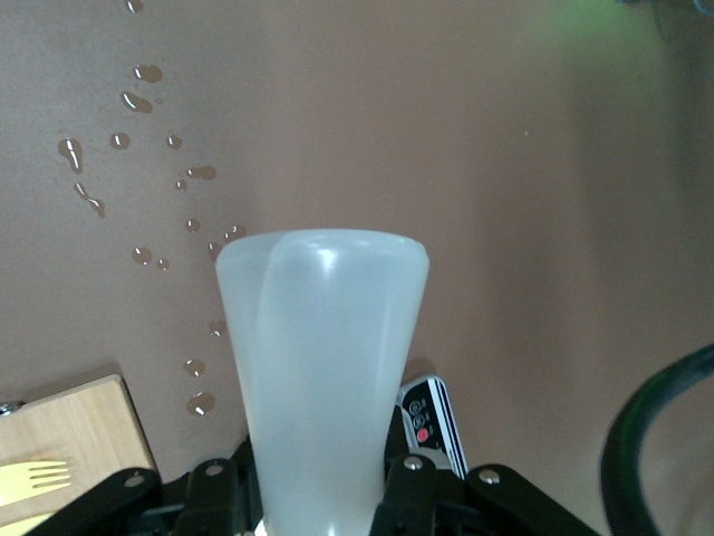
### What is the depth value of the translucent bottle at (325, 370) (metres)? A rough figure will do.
0.11 metres

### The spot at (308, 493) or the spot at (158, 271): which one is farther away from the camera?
the spot at (158, 271)

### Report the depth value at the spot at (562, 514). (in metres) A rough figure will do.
0.09 metres

